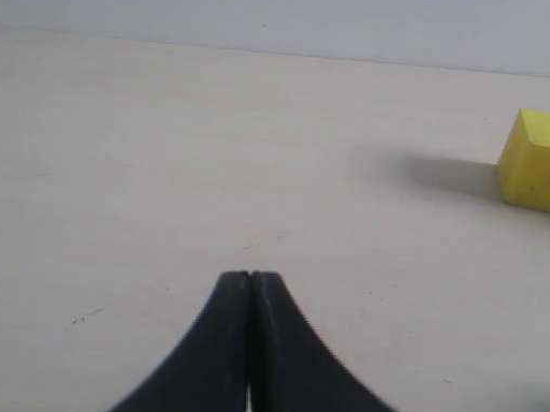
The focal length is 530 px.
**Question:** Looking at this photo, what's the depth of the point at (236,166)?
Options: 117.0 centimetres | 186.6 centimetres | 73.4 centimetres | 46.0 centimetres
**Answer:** 46.0 centimetres

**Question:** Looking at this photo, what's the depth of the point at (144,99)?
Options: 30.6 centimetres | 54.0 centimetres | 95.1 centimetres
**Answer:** 54.0 centimetres

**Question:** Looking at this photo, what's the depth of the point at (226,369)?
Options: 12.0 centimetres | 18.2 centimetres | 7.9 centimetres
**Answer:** 7.9 centimetres

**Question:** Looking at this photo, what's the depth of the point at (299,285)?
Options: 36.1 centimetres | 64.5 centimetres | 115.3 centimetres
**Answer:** 36.1 centimetres

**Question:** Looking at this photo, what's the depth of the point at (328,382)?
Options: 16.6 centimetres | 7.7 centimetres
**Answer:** 7.7 centimetres

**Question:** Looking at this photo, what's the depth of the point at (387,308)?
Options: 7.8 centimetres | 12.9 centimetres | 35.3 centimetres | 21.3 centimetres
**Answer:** 35.3 centimetres

